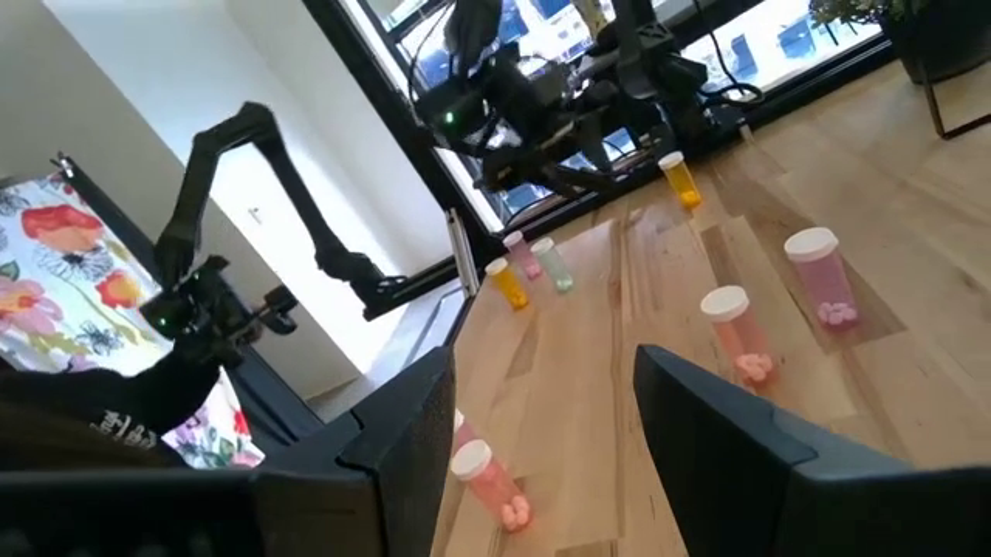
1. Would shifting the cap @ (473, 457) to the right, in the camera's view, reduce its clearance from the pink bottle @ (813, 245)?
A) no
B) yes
B
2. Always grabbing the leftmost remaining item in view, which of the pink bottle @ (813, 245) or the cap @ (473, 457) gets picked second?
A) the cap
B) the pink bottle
B
